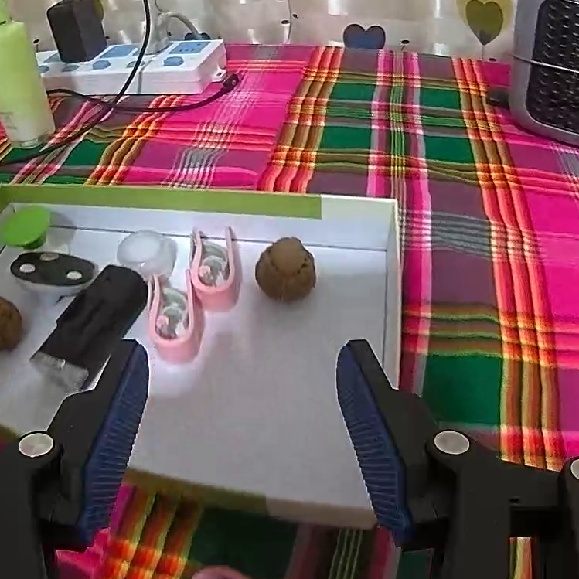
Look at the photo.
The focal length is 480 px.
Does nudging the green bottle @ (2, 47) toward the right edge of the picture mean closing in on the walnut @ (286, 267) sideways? yes
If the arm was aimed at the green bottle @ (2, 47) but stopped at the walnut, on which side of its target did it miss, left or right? right
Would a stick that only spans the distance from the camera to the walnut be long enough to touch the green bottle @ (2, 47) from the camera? no
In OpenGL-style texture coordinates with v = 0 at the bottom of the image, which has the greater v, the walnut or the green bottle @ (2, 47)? the green bottle
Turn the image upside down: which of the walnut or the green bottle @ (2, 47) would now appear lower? the green bottle
